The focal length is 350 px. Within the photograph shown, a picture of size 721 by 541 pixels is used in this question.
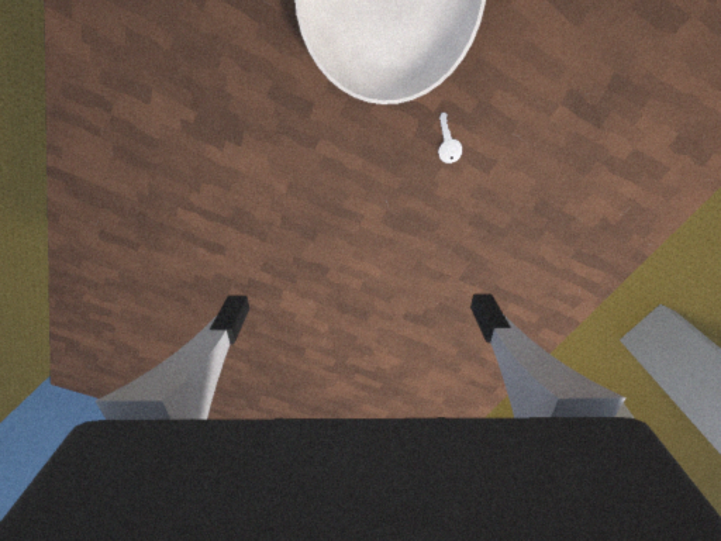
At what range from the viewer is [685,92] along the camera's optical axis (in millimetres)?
341

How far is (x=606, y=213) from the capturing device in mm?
406

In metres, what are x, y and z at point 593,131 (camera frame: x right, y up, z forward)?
(0.243, 0.144, 0.362)

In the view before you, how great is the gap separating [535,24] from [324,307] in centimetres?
39.0

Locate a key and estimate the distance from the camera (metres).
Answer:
[448,142], 0.370 metres

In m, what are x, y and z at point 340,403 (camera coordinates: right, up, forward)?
(-0.035, -0.227, 0.595)

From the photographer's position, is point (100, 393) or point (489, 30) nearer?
point (489, 30)

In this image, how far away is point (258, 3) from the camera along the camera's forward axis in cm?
31.8

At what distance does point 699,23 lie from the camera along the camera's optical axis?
0.313m

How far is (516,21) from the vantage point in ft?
1.043

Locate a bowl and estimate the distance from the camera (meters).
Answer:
[387,42], 0.326 meters

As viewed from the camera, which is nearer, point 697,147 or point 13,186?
point 697,147

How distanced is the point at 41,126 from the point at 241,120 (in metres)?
1.312

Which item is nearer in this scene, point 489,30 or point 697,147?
point 489,30

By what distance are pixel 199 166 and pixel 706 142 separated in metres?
0.546

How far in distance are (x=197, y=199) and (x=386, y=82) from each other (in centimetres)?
25.4

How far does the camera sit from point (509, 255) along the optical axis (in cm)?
43.9

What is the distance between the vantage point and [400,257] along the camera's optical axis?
0.446m

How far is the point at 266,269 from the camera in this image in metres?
0.463
